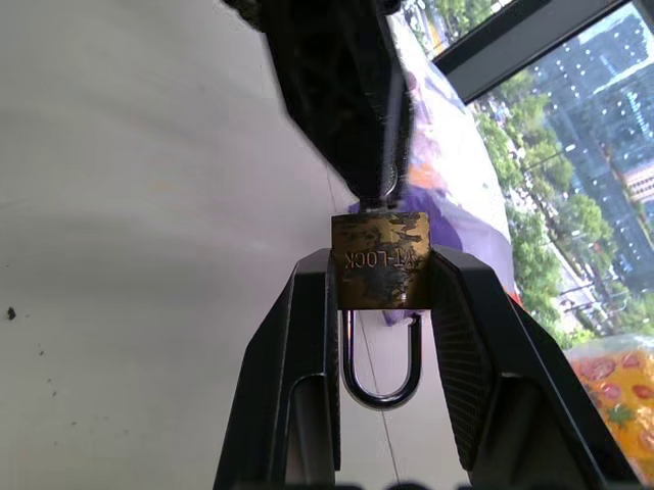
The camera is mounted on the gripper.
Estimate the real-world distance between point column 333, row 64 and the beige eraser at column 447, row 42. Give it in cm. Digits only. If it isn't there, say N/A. N/A
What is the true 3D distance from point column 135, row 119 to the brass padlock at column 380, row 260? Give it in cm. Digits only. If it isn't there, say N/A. 21.7
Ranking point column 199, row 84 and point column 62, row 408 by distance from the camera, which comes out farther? point column 199, row 84
